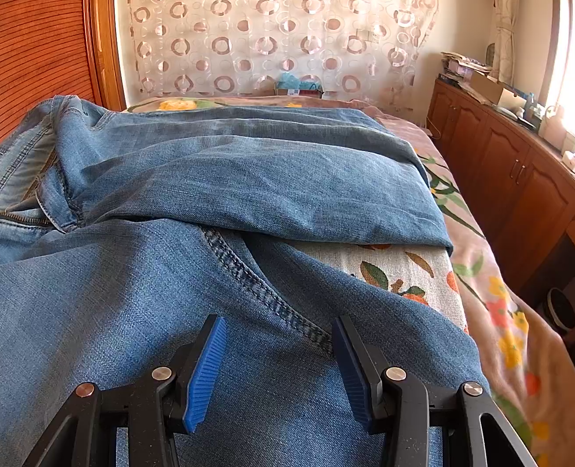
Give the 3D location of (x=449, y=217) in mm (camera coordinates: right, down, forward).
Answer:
(429, -51, 636)

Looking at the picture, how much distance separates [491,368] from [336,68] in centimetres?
190.1

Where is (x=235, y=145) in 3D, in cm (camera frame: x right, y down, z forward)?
(-3.9, -6.8, 19.9)

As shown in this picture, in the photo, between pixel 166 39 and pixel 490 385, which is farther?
pixel 166 39

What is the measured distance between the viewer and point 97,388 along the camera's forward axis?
2.24 inches

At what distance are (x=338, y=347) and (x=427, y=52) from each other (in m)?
2.125

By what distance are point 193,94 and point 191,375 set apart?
86.01 inches

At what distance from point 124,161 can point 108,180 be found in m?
0.020

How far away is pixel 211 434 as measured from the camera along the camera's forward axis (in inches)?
3.16

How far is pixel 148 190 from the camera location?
5.71 inches

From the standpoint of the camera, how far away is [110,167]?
17.9 centimetres

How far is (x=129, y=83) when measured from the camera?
1723 mm

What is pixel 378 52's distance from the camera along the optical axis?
149.7cm

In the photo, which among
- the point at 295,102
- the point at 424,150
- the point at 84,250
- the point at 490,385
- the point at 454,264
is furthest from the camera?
the point at 295,102

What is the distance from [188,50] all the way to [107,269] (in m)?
2.095

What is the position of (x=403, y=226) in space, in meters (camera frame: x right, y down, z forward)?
(0.075, -0.006, 0.167)

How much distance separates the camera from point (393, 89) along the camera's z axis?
1653 millimetres

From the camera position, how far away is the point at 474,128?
120.4 cm

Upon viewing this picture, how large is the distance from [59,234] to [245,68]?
1.952m

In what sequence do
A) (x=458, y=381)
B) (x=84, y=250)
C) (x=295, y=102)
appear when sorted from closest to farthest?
(x=458, y=381) → (x=84, y=250) → (x=295, y=102)

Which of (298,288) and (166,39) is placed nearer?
(298,288)

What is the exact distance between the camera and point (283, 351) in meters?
0.108

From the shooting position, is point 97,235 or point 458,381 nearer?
point 458,381
